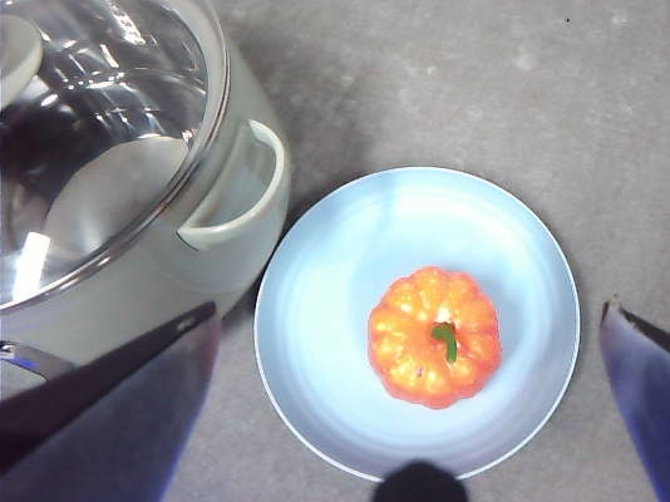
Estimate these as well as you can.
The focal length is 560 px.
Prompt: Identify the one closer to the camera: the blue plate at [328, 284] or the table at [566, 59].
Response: The blue plate.

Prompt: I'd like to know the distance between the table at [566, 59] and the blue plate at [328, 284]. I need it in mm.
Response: Close to 259mm.

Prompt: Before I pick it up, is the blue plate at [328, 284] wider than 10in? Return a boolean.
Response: False

